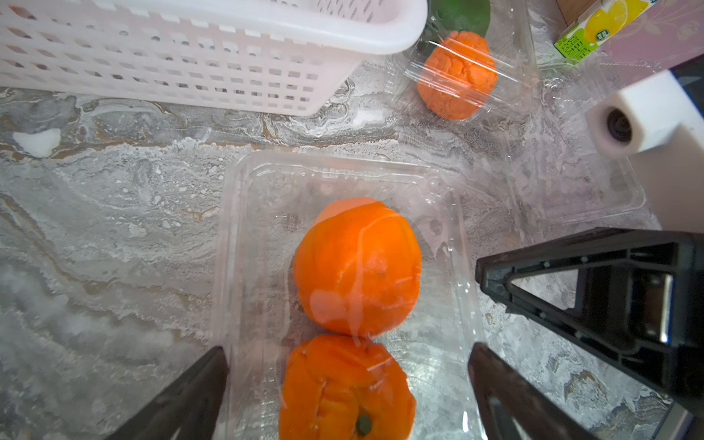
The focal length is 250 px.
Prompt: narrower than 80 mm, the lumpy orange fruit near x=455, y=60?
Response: yep

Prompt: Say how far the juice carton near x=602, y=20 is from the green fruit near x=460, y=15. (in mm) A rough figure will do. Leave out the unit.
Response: 266

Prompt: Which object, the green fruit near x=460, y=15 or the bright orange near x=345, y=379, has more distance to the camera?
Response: green fruit

